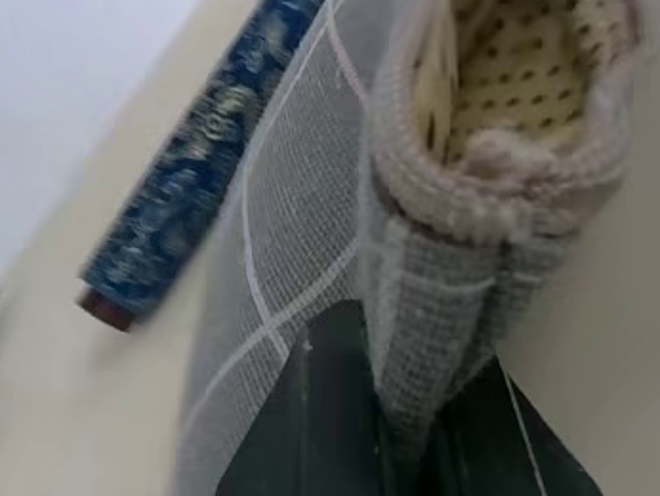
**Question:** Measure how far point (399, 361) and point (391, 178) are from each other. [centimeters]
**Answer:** 1.6 centimeters

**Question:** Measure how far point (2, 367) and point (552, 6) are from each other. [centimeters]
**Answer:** 49.2 centimeters

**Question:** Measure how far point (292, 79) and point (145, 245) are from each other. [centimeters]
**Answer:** 19.5 centimeters

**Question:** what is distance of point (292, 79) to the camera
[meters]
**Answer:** 0.143 meters

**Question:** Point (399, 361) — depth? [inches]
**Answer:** 2.5 inches

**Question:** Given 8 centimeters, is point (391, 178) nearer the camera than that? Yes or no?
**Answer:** yes

